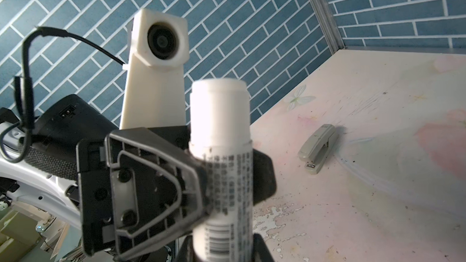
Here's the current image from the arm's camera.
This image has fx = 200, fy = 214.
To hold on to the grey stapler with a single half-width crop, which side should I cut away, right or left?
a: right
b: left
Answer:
b: left
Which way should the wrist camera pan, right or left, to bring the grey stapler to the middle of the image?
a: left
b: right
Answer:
b: right
